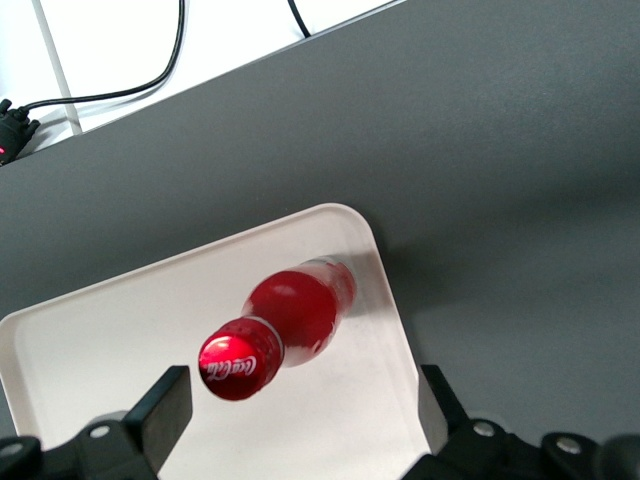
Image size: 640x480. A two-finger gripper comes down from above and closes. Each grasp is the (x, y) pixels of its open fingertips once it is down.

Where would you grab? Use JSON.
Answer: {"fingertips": [[222, 296], [299, 385]]}

